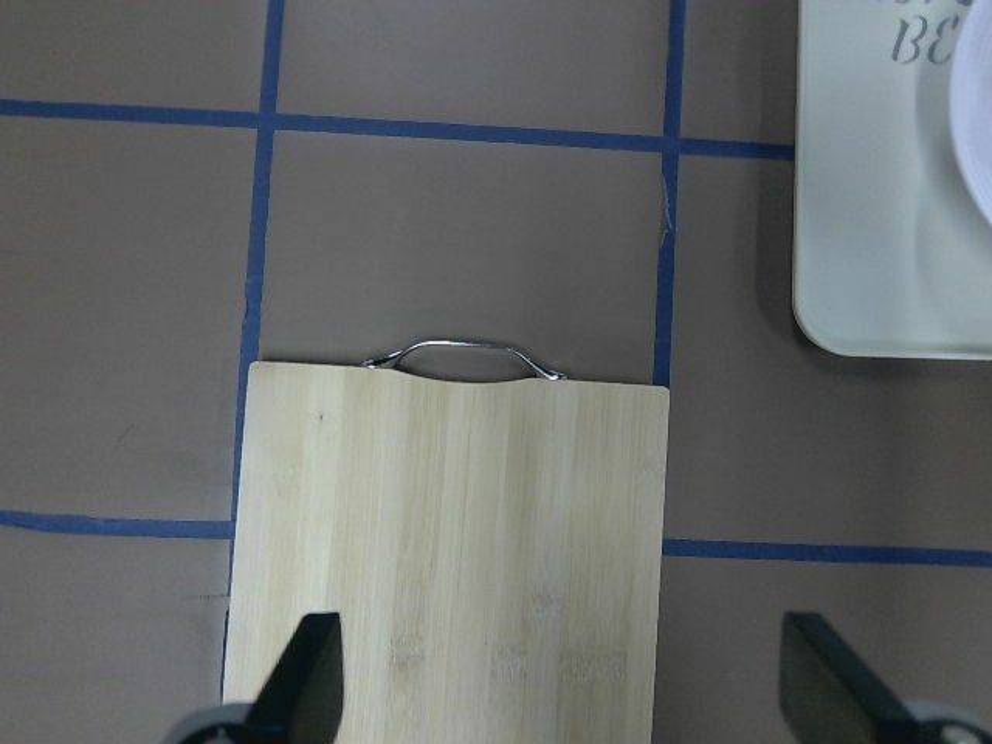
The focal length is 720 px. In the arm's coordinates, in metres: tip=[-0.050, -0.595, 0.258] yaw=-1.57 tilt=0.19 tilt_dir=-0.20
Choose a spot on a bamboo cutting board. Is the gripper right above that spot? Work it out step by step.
Bamboo cutting board: pixel (473, 523)
Going straight down, the gripper lands at: (510, 509)
Offset right in the picture: about -0.022 m
Offset up in the picture: about -0.007 m
Picture right, in the arm's axes = (cos(yaw), sin(yaw)) = (cos(-1.57), sin(-1.57)) = (0.001, -1.000)
Picture up, in the arm's axes = (-sin(yaw), cos(yaw)) = (1.000, 0.001)
Move = offset right * picture right + offset up * picture up = -0.022 * (0.001, -1.000) + (-0.007) * (1.000, 0.001) = (-0.007, 0.022) m
Goal = tip + move = (-0.050, -0.595) + (-0.007, 0.022) = (-0.057, -0.573) m
Length of the move = sqrt((-0.007)^2 + 0.022^2) = 0.023 m
Lined up (within 0.02 m)? 0.023 >= 0.02, so no
